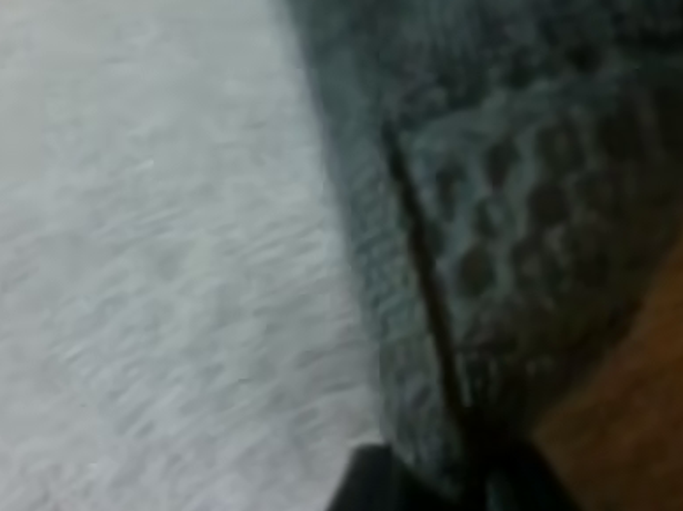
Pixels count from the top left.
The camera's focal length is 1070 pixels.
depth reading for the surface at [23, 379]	8.2 in
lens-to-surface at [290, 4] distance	7.4 in
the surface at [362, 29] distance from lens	7.1 in
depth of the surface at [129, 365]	7.8 in
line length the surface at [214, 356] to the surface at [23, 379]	1.7 in
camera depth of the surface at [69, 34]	8.4 in
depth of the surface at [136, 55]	8.0 in
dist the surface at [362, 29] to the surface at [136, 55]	1.9 in
